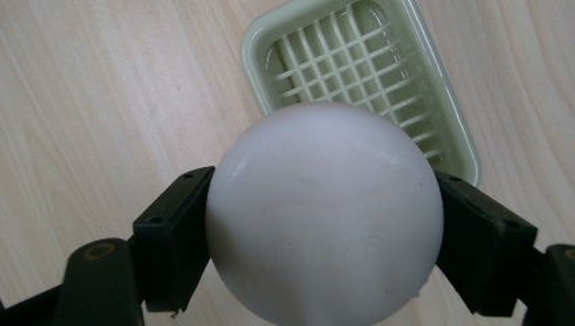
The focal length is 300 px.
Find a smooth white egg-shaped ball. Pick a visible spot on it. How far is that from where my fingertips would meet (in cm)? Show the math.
Where the fingertips would meet: at (310, 180), depth: about 11.2 cm
Smooth white egg-shaped ball: at (324, 216), depth: about 6.9 cm
Forward = object depth - fingertip depth = 6.9 - 11.2 = -4.3 cm
Right of the fingertips: about 0.0 cm
Down from the fingertips: about 0.6 cm
Distance = sqrt(forward^2 + right^2 + down^2) = sqrt((-4.3)^2 + 0.0^2 + 0.6^2) = 4.3 cm
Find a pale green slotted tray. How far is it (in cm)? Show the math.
Position in the image: (334, 50)
Edge pixels: (250, 27), (453, 96)
Size in pixels = sqrt((453 - 250)^2 + (96 - 27)^2) = 214 px
Actual size: about 9.9 cm
Depth = focal length * actual size / size in pixels = 300 * 9.9 / 214 = 13.9 cm
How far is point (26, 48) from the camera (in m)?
0.179
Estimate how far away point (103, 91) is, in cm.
17.9
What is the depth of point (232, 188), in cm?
7.2
